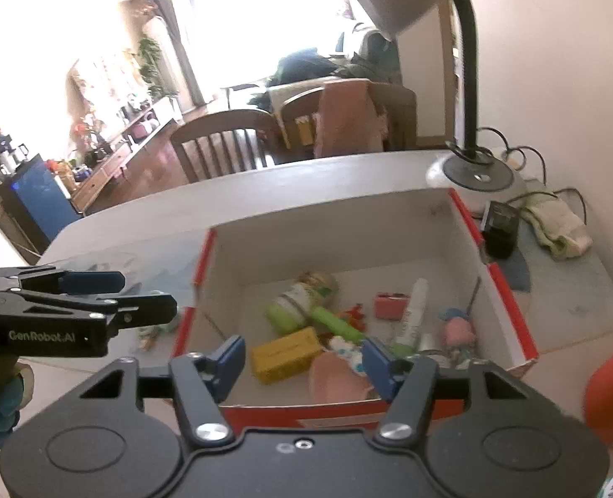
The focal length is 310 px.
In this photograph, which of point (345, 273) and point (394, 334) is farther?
point (345, 273)

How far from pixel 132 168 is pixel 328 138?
122.05 inches

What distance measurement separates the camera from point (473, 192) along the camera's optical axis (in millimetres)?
416

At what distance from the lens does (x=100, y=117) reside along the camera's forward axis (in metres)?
2.74

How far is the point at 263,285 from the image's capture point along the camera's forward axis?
40.6cm

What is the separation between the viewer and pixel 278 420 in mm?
199

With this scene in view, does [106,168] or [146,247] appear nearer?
[146,247]

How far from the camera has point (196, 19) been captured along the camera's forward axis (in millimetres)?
3516

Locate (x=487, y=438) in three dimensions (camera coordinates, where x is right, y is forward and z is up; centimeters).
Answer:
(3.7, 4.7, -3.8)

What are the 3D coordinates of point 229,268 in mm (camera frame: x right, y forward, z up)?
(-95, 375, -23)

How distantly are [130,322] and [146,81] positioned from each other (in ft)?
15.54

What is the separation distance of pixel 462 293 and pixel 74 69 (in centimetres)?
392.0

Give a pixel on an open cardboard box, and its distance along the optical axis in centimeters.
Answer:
(504, 285), 20.8 centimeters

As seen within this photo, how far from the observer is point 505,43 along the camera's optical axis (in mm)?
500

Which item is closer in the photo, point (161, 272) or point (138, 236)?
point (161, 272)

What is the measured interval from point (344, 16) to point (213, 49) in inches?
77.68

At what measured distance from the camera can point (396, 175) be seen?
537 mm

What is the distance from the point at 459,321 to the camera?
27.5cm
